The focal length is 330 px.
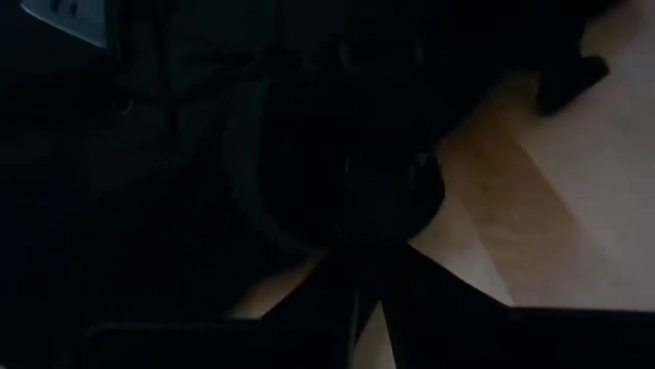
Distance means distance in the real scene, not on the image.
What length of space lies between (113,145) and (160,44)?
73 millimetres

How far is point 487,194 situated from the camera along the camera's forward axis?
0.180m

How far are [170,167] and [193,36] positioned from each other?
0.287 feet

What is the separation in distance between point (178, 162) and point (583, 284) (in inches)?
8.83

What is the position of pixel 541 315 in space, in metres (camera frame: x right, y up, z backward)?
(0.022, -0.013, -0.035)

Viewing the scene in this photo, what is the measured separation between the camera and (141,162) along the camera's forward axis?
209 mm

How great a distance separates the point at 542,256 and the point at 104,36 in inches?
11.25

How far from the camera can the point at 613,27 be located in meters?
0.206

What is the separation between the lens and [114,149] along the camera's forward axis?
21.2cm

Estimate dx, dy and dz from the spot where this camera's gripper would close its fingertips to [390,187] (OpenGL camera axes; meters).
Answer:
(0.019, 0.019, -0.052)

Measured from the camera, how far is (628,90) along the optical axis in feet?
0.599

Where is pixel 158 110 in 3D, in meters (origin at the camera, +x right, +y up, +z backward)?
(-0.113, 0.051, -0.216)

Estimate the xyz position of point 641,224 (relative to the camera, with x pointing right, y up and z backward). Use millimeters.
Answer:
(141, -17, -149)

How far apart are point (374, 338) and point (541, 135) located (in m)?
0.145

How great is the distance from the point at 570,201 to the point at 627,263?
35mm

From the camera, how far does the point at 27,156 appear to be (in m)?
0.208

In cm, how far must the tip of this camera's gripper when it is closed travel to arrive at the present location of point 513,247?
9.6

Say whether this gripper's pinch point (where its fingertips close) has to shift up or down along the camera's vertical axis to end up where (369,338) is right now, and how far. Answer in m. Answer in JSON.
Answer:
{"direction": "down", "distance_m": 0.054}

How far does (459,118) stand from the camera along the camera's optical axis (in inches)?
7.25

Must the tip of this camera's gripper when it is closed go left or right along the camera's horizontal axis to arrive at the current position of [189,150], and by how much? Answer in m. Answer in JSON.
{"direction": "left", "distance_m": 0.098}

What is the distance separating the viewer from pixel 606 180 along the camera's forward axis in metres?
0.163

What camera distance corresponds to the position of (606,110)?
0.181 meters
